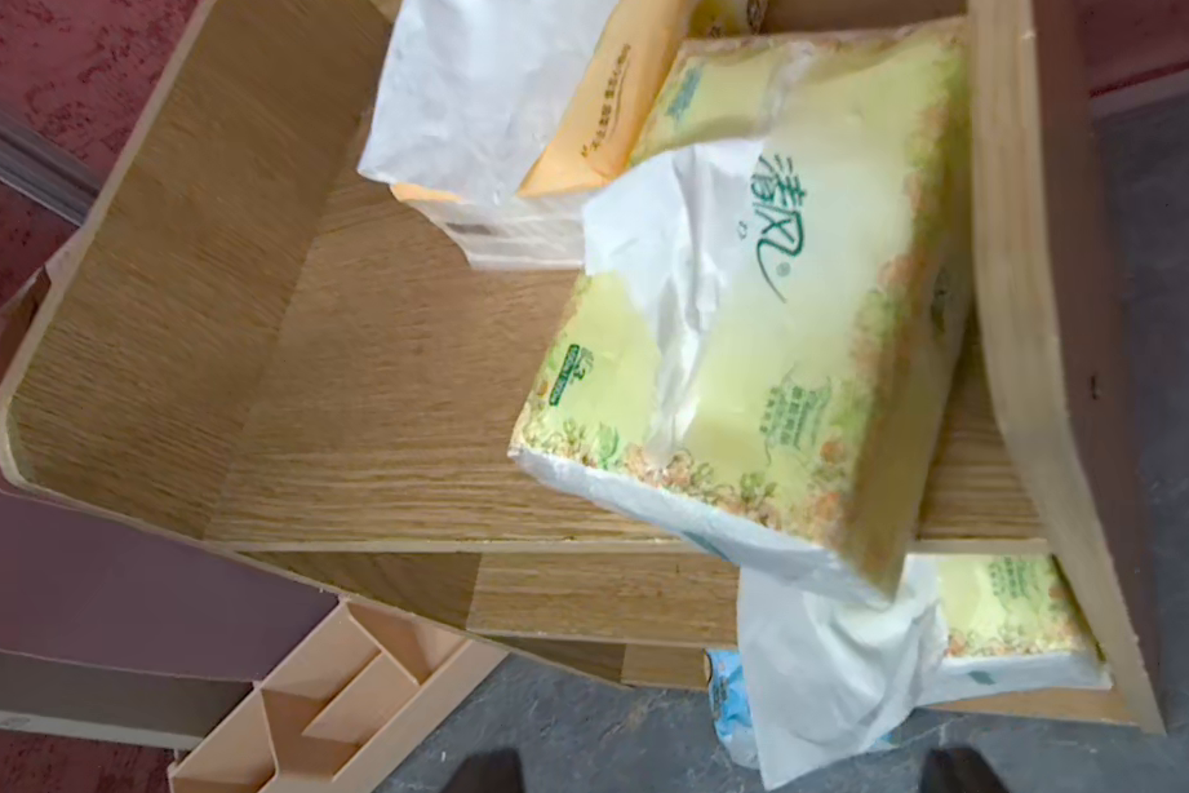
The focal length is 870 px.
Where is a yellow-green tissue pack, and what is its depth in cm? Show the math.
Position in the image: (735, 407)
Edge pixels: (695, 543), (846, 34)
Apparent size = sqrt((846 - 695)**2 + (543 - 34)**2) = 531 px
Actual size ~ 12.0 cm
Distance = focal length * actual size / apparent size = 870 * 12.0 / 531 = 19.7 cm
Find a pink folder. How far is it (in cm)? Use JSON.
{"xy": [38, 579], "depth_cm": 50.2}
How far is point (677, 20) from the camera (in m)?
0.260
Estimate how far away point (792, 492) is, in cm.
17.5
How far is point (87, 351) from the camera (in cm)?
29.7
